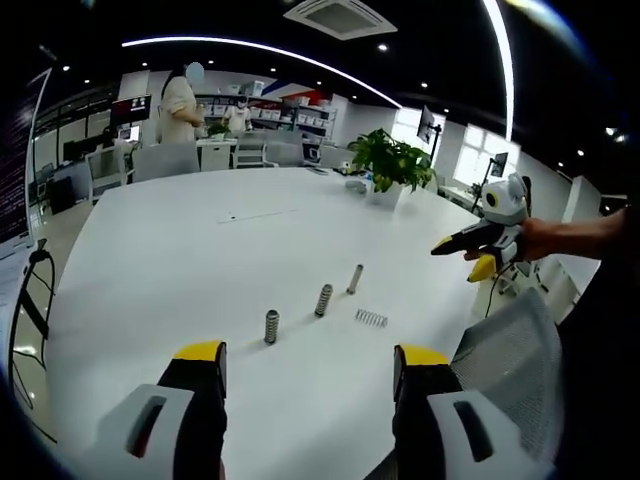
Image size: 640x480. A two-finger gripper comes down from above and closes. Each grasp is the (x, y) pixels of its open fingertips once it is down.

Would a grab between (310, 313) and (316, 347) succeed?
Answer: No

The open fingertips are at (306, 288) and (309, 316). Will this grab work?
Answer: No

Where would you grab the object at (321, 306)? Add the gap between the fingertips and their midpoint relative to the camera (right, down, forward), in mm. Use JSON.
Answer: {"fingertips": [[314, 293], [334, 311]], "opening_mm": 43, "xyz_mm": [14, 77, 302]}

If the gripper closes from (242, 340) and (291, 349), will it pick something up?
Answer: No

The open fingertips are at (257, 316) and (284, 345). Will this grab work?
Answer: Yes

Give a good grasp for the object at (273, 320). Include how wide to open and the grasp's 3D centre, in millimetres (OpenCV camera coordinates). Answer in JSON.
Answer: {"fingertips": [[249, 323], [294, 334]], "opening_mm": 59, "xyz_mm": [-53, 99, 245]}

